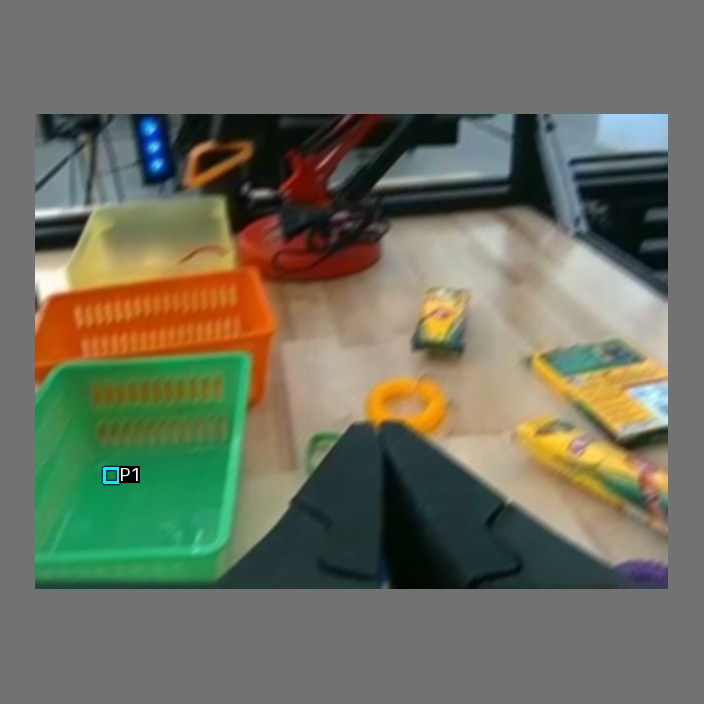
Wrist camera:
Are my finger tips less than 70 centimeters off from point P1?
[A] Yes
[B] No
A

